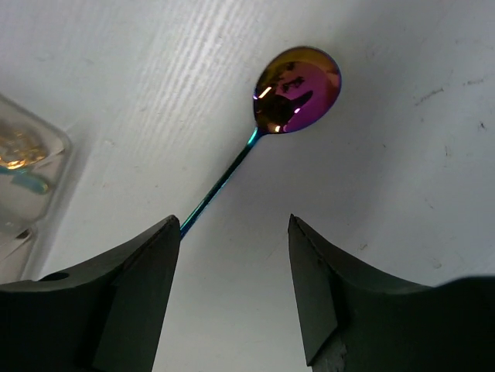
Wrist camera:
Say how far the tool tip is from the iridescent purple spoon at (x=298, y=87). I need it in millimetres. 74 mm
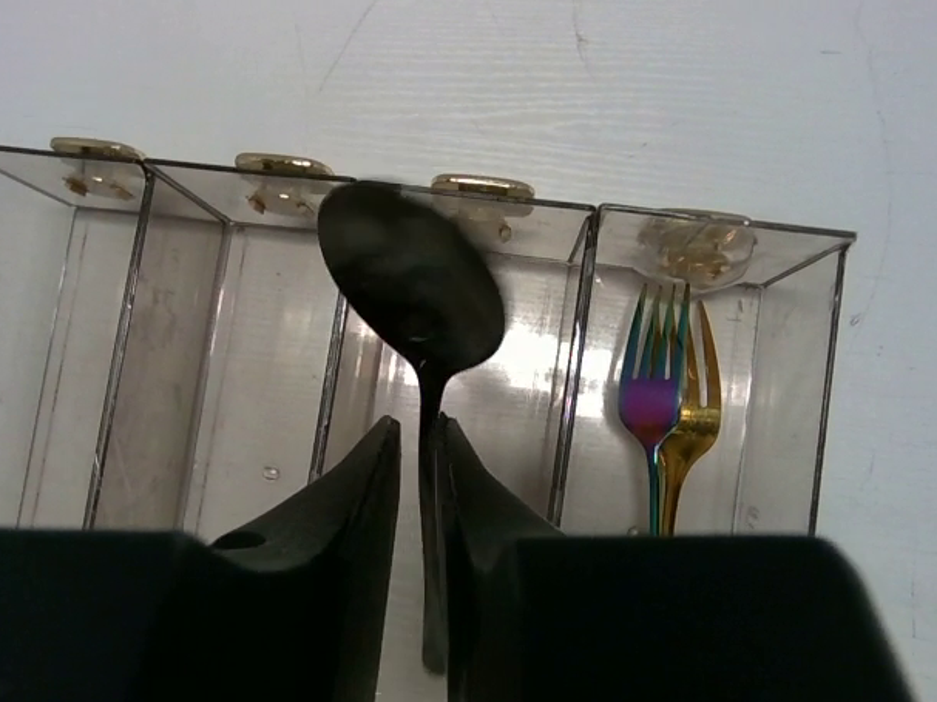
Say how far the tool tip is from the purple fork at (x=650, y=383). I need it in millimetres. 117 mm
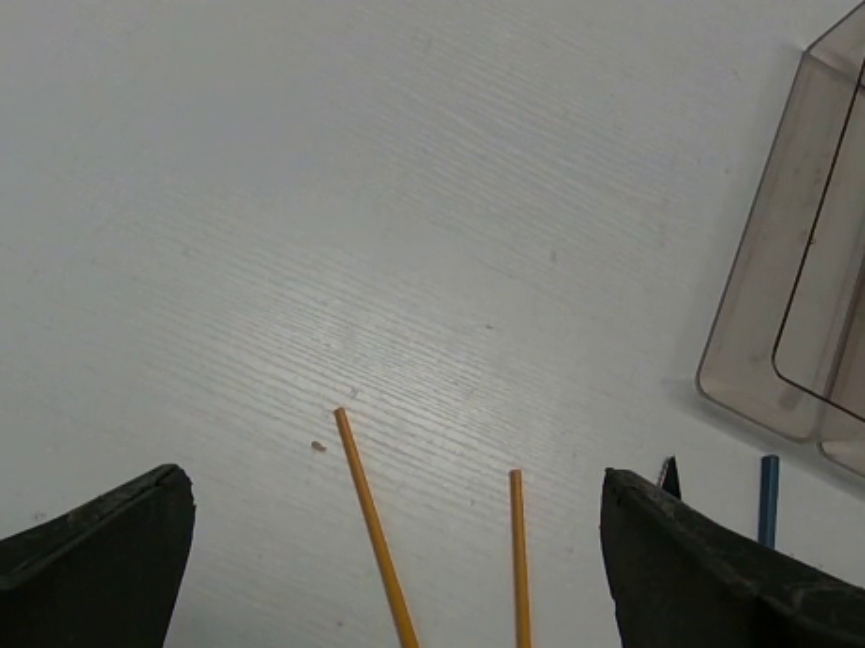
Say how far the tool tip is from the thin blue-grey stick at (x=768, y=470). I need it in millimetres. 300 mm
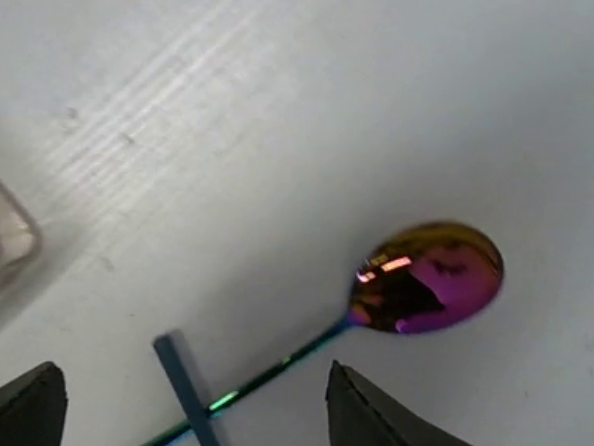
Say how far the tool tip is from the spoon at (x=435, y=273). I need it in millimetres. 97 mm
